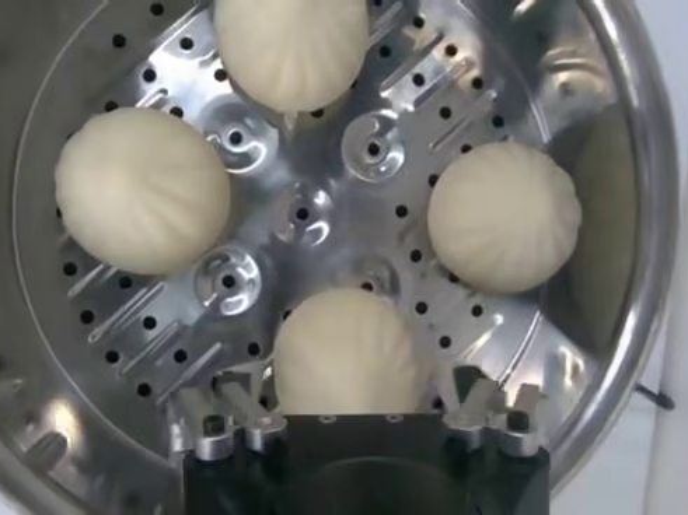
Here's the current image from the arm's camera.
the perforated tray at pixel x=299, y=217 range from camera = 23.4 cm
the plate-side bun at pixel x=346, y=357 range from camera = 21.3 cm
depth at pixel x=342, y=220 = 23.7 cm
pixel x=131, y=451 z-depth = 21.0 cm
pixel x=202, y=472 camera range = 13.3 cm
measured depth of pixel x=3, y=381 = 17.8 cm
